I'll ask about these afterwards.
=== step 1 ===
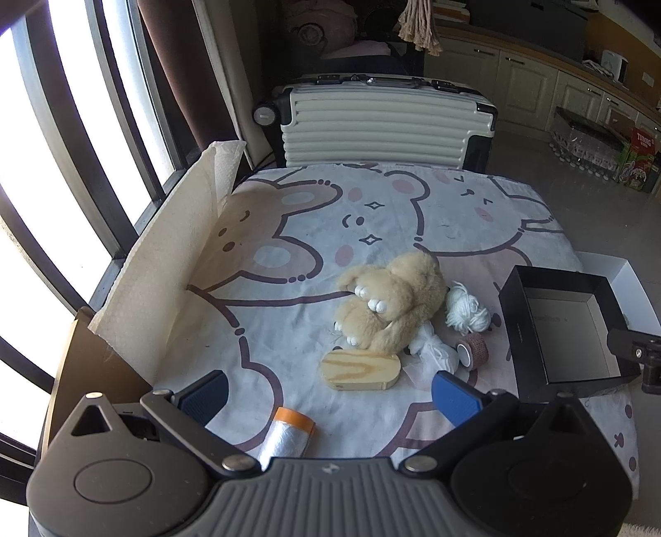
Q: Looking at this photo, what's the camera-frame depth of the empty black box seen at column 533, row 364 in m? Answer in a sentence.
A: From the viewpoint of this photo, the empty black box seen at column 533, row 364 is 0.304 metres away.
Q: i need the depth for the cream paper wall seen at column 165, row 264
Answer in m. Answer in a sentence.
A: The cream paper wall seen at column 165, row 264 sits 0.387 metres from the camera.
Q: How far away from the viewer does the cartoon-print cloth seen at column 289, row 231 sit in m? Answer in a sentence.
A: The scene depth at the cartoon-print cloth seen at column 289, row 231 is 0.535 metres.
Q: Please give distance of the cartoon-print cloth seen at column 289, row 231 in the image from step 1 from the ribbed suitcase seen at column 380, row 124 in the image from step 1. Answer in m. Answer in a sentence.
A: A straight line from the cartoon-print cloth seen at column 289, row 231 in the image from step 1 to the ribbed suitcase seen at column 380, row 124 in the image from step 1 would be 0.315 metres long.
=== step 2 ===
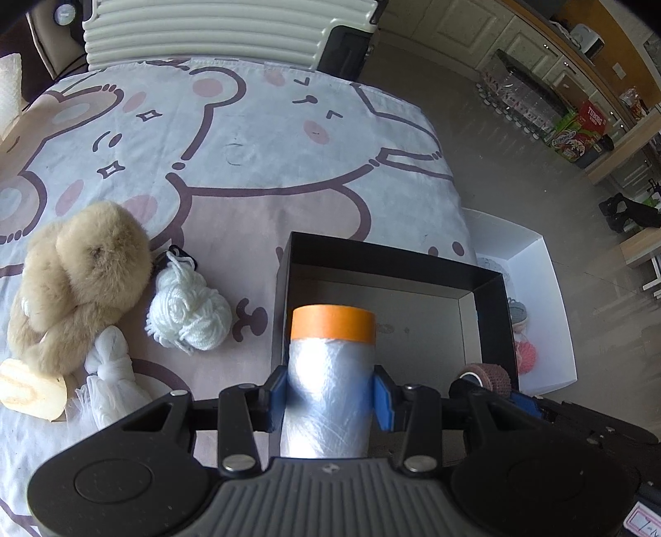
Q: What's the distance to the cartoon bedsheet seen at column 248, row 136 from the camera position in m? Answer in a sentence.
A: The estimated depth of the cartoon bedsheet seen at column 248, row 136 from the camera is 0.316 metres.
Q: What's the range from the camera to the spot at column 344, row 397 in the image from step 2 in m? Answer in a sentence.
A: Measured from the camera, the spot at column 344, row 397 in the image from step 2 is 0.126 metres away.
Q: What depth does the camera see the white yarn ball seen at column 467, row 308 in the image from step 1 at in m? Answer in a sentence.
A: The distance between the lens and the white yarn ball seen at column 467, row 308 in the image from step 1 is 0.361 metres.
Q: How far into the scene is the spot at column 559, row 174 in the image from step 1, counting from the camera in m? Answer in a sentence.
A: The spot at column 559, row 174 in the image from step 1 is at a depth of 1.017 metres.
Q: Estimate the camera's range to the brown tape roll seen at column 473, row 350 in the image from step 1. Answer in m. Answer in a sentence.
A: The image puts the brown tape roll seen at column 473, row 350 in the image from step 1 at a depth of 0.333 metres.
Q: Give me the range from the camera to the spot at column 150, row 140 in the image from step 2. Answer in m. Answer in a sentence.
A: In camera coordinates, the spot at column 150, row 140 in the image from step 2 has a depth of 0.279 metres.
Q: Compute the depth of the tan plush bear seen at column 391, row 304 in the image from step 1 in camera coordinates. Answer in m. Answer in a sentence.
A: The estimated depth of the tan plush bear seen at column 391, row 304 in the image from step 1 from the camera is 0.348 metres.
